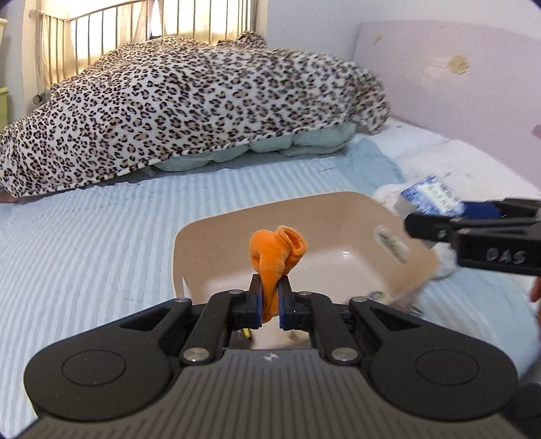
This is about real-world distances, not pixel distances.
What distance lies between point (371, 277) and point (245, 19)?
165.3 centimetres

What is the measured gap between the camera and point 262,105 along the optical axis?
66.2cm

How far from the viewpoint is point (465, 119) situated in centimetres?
68.4

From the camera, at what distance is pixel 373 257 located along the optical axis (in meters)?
0.383

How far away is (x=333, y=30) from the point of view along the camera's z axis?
1.128m

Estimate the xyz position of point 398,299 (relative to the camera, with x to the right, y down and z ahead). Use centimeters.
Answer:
(12.1, 7.5, 21.1)

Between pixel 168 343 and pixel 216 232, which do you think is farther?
pixel 216 232

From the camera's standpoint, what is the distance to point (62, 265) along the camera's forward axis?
0.358 metres

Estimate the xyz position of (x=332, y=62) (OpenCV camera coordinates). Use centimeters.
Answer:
(19.5, -50.1, 67.6)

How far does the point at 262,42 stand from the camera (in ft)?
3.659

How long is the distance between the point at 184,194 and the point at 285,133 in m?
0.341

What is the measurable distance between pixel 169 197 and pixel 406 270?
1.758 feet

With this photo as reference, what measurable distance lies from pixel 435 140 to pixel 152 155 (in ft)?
3.179

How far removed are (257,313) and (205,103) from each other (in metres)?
0.645

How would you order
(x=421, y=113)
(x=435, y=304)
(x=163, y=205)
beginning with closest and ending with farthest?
(x=435, y=304) → (x=163, y=205) → (x=421, y=113)

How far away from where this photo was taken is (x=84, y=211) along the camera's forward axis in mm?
517

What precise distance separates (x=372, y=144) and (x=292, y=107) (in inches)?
11.95

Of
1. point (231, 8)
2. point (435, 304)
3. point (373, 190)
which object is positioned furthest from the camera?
point (231, 8)

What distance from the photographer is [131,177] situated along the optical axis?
661mm

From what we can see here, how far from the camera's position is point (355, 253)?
418mm

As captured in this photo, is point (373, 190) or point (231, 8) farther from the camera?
point (231, 8)

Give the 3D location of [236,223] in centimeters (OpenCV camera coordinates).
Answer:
(-4.8, 0.4, 34.3)

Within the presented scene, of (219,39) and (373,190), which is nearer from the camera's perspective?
(373,190)
